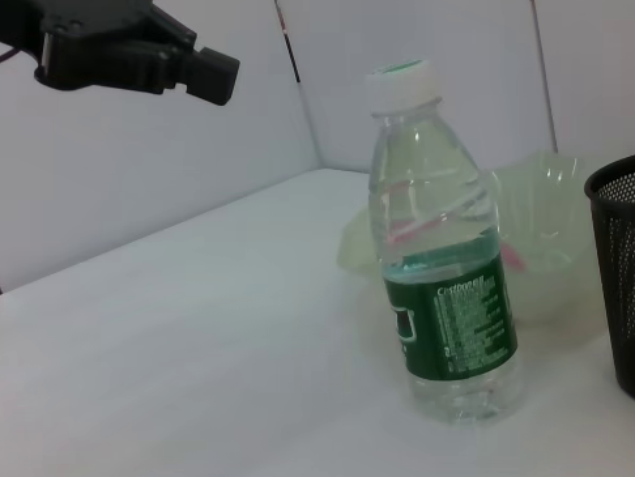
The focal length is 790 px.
Judge whether the point at (x=576, y=318) lies more than 100cm away from the camera.
no
Q: distance between the point at (x=407, y=191) and the point at (x=634, y=349)? Give it in cm.
13.0cm
Camera-to-point at (x=332, y=318) range? Give it in cm.
56.4cm
